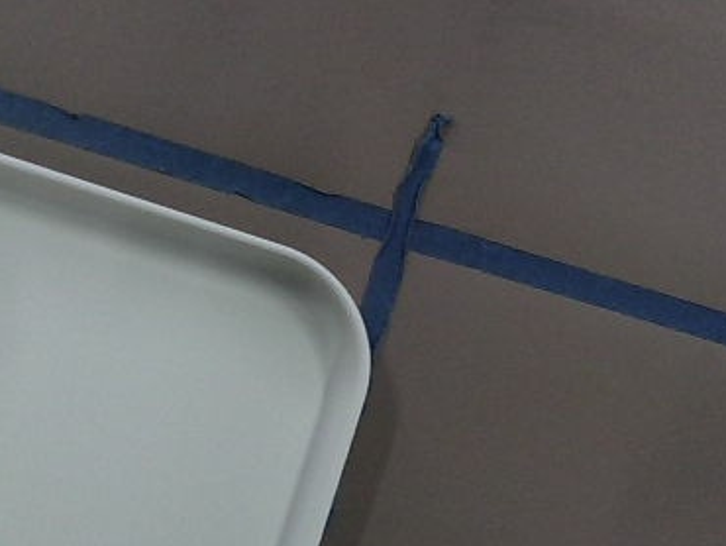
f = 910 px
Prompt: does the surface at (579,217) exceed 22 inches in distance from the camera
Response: no

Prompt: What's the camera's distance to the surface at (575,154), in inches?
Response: 11.1

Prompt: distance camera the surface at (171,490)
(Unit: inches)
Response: 10.1

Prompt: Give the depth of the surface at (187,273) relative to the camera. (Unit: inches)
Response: 10.4

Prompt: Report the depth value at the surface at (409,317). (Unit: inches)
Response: 10.7

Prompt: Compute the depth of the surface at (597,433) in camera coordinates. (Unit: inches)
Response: 10.7

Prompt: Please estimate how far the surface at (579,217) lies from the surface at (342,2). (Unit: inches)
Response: 3.8

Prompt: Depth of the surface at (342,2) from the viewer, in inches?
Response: 11.0

